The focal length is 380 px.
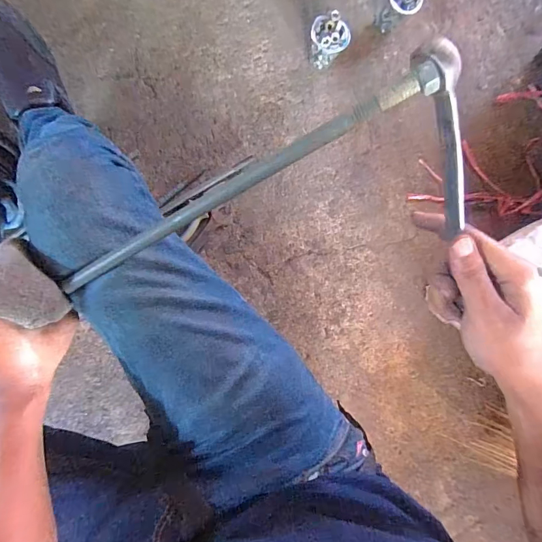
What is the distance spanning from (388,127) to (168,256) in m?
0.663

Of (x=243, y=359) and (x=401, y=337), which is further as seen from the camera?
(x=401, y=337)

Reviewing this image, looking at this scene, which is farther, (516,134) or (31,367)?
(516,134)

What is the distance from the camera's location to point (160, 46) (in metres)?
0.759

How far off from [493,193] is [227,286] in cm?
72.4

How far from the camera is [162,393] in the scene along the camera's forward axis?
36.3 cm

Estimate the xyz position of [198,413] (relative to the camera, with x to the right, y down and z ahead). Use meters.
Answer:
(-0.070, 0.137, 0.363)

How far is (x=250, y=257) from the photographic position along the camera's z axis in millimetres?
745

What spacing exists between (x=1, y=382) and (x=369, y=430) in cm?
64.5

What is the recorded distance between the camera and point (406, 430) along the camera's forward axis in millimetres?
763

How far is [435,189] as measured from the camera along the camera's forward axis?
81.3 cm

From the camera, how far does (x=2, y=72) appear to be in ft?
1.829

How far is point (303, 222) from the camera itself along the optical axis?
30.16 inches

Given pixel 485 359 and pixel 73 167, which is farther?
pixel 73 167

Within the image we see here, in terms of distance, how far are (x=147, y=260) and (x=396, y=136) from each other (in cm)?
68.5

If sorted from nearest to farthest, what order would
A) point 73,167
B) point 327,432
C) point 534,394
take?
point 534,394
point 73,167
point 327,432

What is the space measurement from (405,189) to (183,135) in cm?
47.6

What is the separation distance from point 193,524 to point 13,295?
269mm

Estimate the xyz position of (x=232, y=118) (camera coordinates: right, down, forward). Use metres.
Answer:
(-0.079, -0.311, 0.769)

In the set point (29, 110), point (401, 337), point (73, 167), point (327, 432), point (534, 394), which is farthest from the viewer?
point (401, 337)

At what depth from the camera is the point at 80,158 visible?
0.311 meters

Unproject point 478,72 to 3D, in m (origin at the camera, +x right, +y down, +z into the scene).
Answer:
(0.468, -0.447, 0.850)

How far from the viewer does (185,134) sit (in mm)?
751
